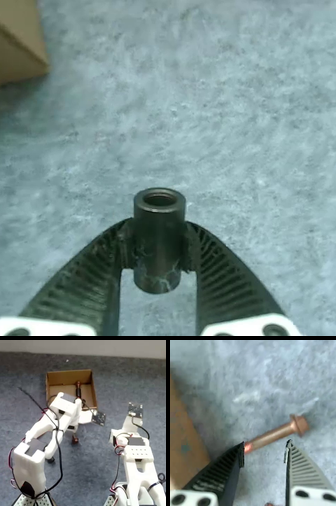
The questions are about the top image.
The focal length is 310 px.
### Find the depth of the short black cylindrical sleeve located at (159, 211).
10.6 centimetres

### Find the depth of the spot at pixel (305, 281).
15.0 centimetres

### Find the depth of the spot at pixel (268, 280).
15.2 centimetres

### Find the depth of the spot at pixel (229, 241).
15.5 centimetres

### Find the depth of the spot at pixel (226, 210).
15.5 centimetres

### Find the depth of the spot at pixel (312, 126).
15.3 centimetres

